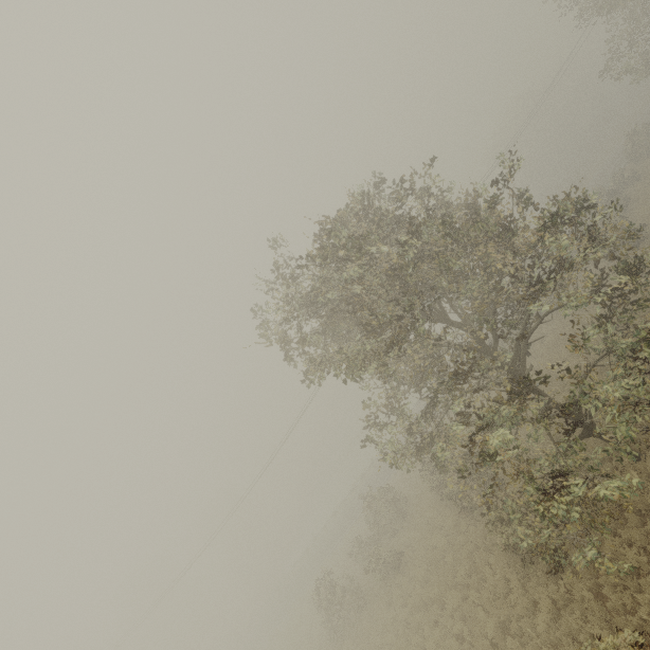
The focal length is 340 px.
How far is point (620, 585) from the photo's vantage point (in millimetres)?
9803

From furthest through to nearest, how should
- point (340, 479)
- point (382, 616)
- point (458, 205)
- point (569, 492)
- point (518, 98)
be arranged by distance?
point (340, 479) → point (518, 98) → point (382, 616) → point (458, 205) → point (569, 492)

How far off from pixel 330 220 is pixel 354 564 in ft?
93.2

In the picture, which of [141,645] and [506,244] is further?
[141,645]

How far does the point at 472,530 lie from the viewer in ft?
56.6

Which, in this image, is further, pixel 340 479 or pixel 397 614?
pixel 340 479

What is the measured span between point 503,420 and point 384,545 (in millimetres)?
19489

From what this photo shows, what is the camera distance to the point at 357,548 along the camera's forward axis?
990 inches

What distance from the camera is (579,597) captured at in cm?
1040

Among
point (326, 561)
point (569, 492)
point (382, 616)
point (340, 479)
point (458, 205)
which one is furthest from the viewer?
point (340, 479)

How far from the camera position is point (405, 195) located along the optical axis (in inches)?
416

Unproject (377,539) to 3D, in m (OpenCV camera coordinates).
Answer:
(4.00, 16.25, 25.88)

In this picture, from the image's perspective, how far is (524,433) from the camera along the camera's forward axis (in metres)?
18.8

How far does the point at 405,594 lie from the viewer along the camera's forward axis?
18663mm

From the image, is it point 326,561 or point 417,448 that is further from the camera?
point 326,561
